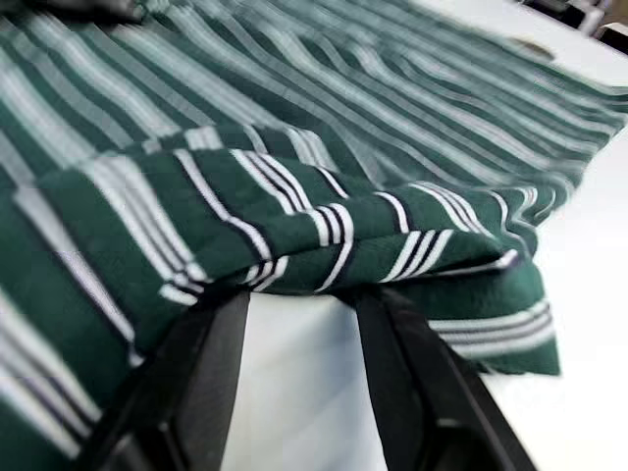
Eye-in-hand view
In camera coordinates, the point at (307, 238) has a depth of 3.5 inches.
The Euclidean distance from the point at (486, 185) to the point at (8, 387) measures 7.7 inches.
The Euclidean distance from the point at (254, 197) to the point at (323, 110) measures 3.7 inches.
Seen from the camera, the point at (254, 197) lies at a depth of 4.0 inches.
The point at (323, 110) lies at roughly 6.6 inches from the camera.
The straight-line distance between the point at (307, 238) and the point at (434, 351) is 1.8 inches.
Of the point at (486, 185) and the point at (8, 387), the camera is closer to the point at (8, 387).
